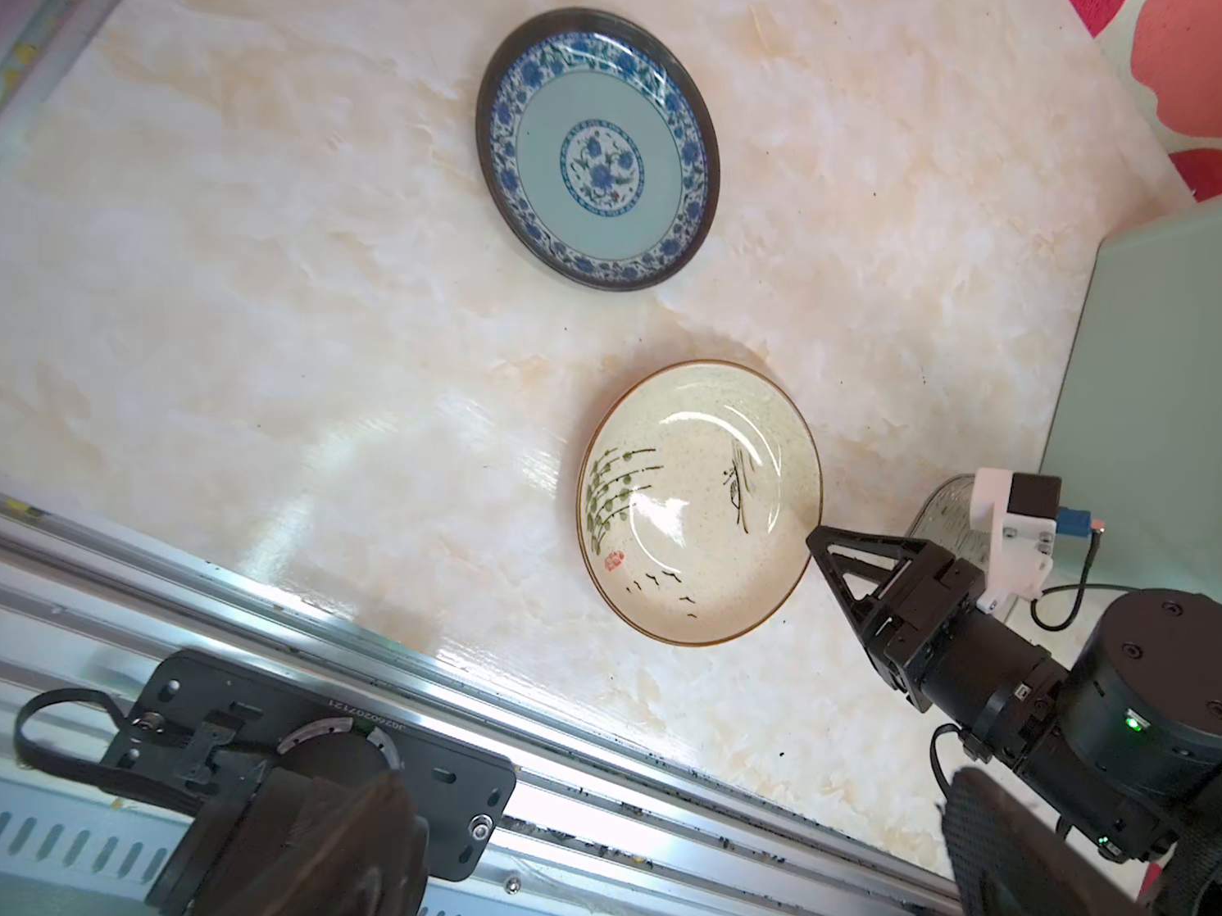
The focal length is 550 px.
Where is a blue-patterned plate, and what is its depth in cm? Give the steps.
Pixel: (592, 119)
Endpoints: (500, 210), (695, 88)
Span in pixels = √((695 − 500)² + (210 − 88)²) = 230 px
Physical span ≈ 14.9 cm
Depth = focal length × physical span ÷ span in pixels = 550 × 14.9 ÷ 230 = 35.6 cm
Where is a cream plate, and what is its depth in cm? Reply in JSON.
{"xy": [701, 505], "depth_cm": 39.6}
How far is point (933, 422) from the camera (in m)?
0.473
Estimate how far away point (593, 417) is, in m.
0.362
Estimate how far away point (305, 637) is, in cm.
31.0
